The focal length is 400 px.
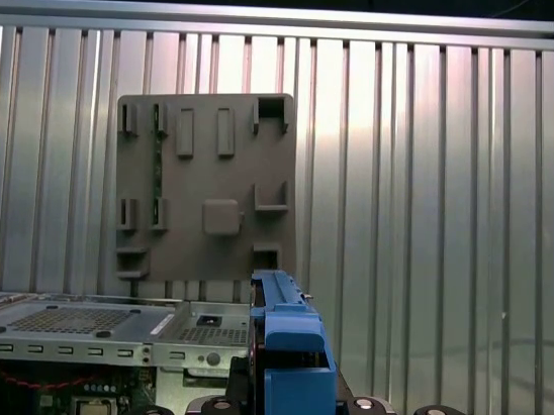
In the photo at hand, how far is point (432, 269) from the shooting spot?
479 millimetres

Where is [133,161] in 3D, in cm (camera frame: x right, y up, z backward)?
(-16.6, 5.4, -45.6)

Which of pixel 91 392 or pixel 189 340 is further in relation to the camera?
pixel 91 392

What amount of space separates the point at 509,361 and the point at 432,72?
0.359 meters

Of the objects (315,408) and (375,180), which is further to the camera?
(375,180)

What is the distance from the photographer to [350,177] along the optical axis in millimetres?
479

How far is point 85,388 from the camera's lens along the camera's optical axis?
1.397 feet

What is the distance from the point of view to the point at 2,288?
17.69 inches

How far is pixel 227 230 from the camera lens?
32.3 cm

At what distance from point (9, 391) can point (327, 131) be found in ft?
1.443

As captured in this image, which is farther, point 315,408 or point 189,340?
point 189,340

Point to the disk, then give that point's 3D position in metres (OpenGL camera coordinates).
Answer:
(288, 349), at (0.003, -0.040, -0.114)

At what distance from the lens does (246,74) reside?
480 mm

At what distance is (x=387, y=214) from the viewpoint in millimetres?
480

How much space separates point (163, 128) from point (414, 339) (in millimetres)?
380

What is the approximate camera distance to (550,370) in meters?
0.483

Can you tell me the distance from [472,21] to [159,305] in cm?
50.0

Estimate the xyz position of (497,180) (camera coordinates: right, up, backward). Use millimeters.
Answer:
(267, 33, -490)
